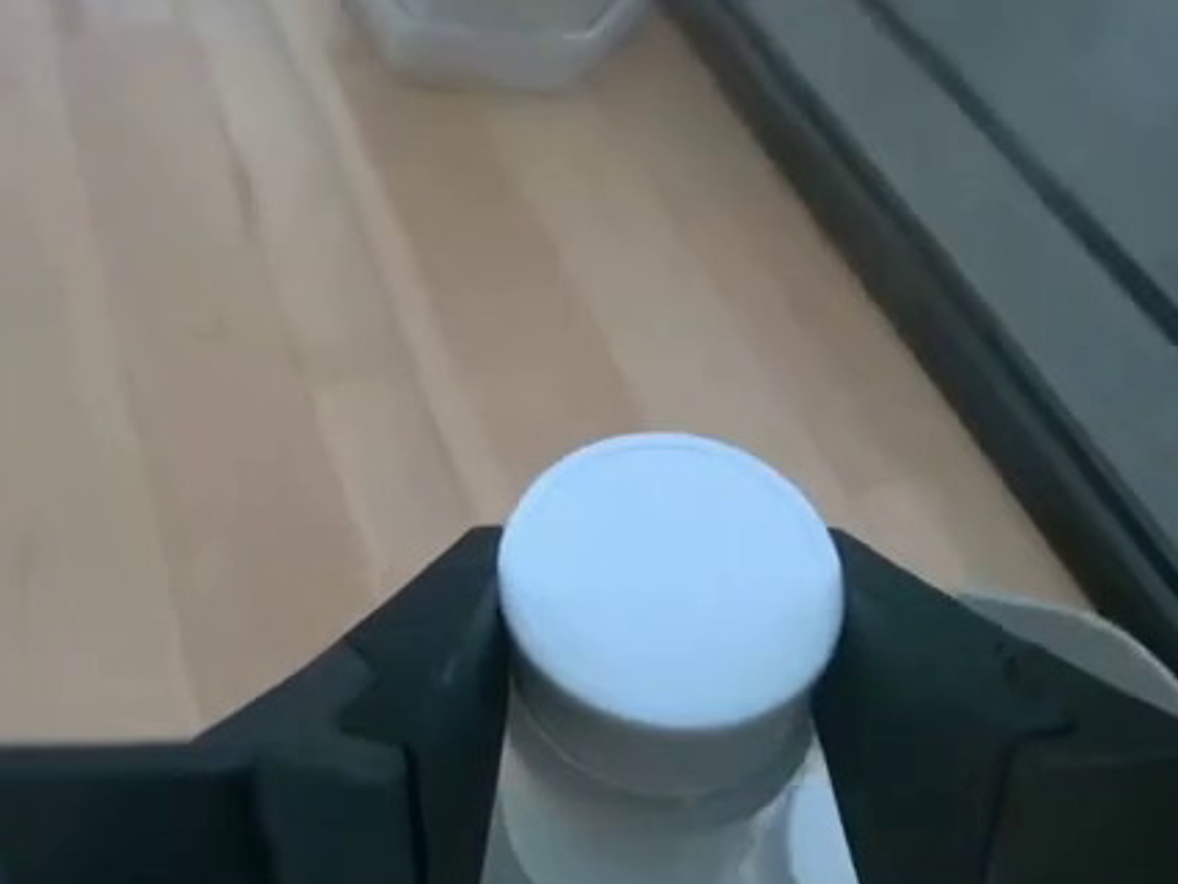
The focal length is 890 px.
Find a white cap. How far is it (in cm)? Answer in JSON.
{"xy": [668, 572], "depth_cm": 9.7}
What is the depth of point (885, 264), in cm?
30.7
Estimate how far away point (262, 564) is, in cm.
23.7
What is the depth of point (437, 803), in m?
0.076
